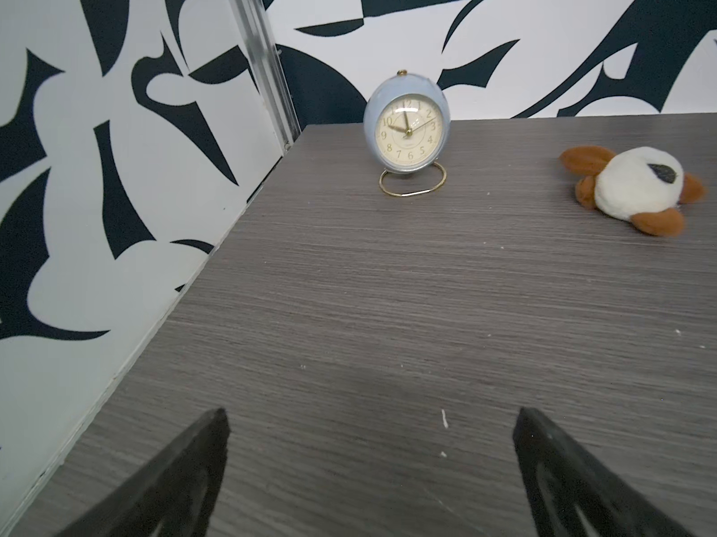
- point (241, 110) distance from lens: 44.1 cm
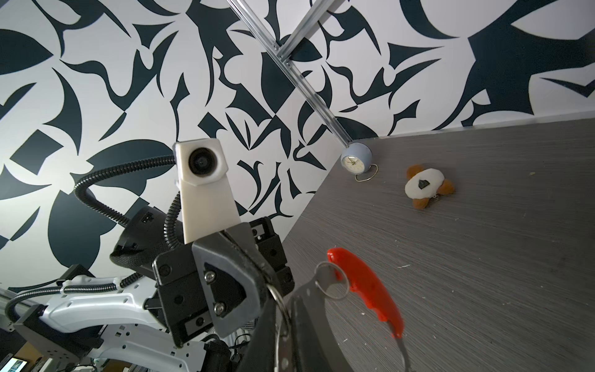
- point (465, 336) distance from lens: 28.5 cm
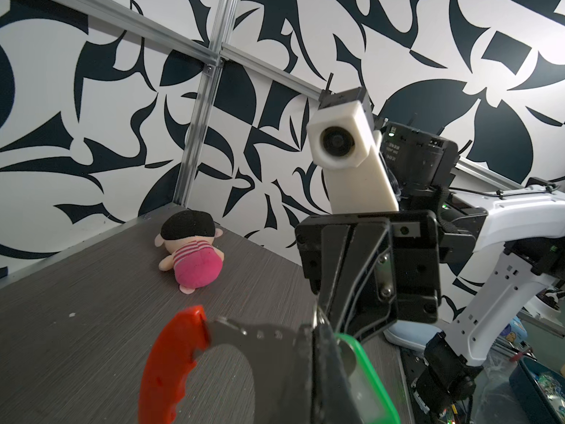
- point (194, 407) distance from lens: 6.7 cm
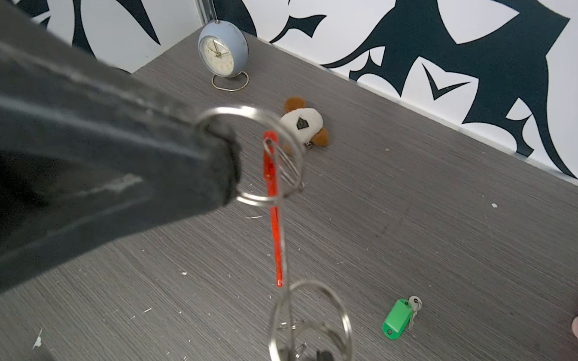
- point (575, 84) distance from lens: 38.4 cm
